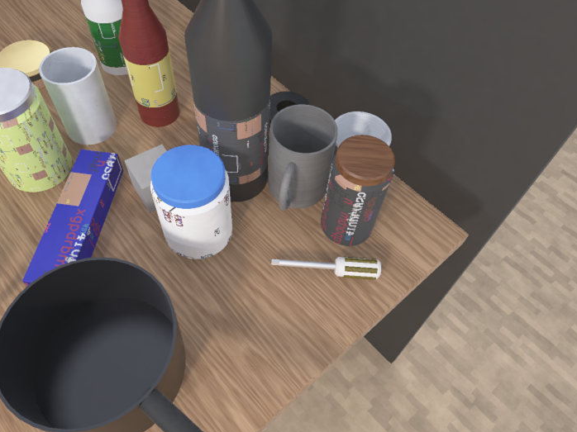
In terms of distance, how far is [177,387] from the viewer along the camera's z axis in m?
0.523

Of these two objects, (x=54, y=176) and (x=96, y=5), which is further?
(x=96, y=5)

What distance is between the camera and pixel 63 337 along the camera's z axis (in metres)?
0.556

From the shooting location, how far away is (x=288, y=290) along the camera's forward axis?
60.8cm

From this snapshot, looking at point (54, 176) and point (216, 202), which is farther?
point (54, 176)

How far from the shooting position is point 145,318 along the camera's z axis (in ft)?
1.883

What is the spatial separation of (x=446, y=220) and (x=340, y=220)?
0.170 metres

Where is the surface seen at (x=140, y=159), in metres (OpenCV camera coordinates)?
(-0.190, -0.073, 0.638)

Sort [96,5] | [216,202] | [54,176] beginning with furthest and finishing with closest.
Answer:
1. [96,5]
2. [54,176]
3. [216,202]

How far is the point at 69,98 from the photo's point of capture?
0.639m

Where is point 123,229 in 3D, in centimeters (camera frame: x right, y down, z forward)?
(-21.3, 1.7, 64.2)

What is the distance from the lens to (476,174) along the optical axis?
0.750 meters

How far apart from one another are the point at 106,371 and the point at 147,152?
0.273 meters

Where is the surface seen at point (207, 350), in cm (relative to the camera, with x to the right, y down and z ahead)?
(-9.2, 15.2, 56.2)

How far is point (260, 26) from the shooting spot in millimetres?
484

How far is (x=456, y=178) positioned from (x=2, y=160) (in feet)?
2.095

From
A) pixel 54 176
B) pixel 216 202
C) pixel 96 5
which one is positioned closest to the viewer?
pixel 216 202

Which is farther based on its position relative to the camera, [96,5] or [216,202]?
[96,5]

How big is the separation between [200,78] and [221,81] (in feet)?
0.080

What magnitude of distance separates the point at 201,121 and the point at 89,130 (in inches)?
8.64

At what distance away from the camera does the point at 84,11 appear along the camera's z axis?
2.331 feet

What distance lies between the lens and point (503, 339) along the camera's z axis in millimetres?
1437

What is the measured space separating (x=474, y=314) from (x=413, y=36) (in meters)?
1.014
